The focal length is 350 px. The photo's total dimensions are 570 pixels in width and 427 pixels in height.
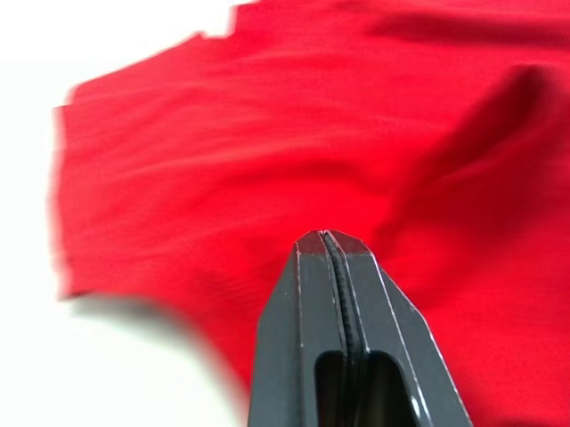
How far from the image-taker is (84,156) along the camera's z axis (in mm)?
174

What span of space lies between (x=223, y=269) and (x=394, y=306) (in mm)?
56

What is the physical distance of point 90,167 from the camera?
0.167 metres

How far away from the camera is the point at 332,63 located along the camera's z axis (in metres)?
0.204

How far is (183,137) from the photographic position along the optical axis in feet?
0.569

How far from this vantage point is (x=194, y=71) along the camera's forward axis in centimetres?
21.7

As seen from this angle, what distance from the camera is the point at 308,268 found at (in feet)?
0.229

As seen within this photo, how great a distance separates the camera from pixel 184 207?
131 mm

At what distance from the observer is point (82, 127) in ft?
0.625

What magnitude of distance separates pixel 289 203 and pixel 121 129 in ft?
0.380

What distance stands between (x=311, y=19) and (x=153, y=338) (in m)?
0.220

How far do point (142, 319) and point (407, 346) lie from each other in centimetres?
8.4

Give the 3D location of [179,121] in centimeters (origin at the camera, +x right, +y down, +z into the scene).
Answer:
(-5.6, -4.8, 18.5)

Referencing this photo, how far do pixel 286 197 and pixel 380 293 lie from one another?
0.067m

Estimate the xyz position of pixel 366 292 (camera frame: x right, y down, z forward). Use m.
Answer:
(0.015, 0.015, 0.065)

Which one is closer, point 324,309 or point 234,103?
point 324,309

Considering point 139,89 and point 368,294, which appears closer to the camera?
point 368,294

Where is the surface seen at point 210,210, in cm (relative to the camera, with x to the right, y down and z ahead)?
(-2.7, -0.1, 12.7)

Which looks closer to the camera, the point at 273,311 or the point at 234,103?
the point at 273,311

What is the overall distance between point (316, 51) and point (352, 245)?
0.173m

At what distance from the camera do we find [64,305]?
12.5 cm
